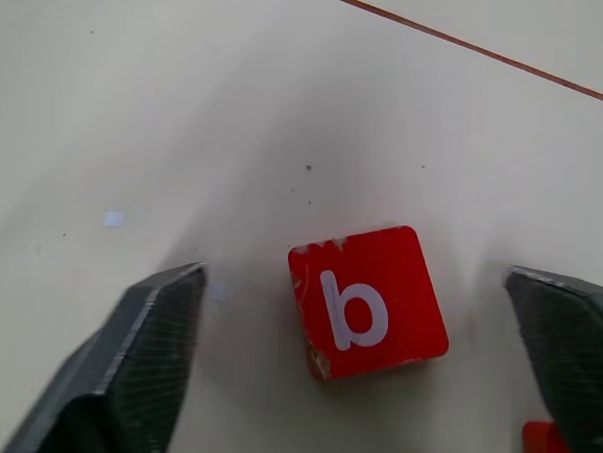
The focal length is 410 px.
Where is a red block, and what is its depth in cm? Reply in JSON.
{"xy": [367, 305], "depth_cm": 9.0}
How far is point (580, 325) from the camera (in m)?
0.071
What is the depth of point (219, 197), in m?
0.107
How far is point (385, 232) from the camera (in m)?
0.097
